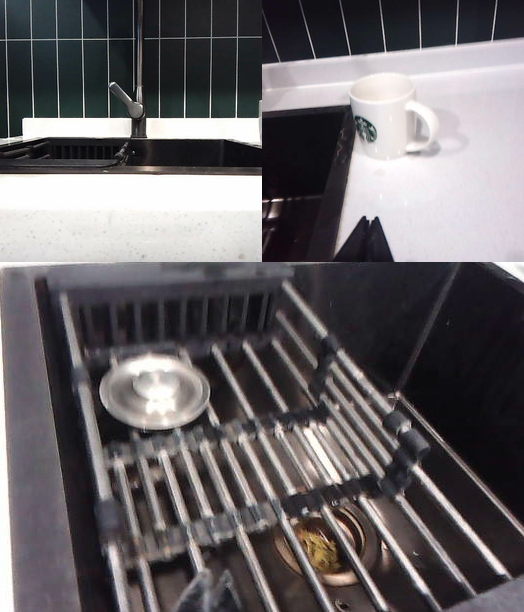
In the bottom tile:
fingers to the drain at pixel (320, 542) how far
~402 millimeters
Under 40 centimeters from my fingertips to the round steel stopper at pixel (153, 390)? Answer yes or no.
yes
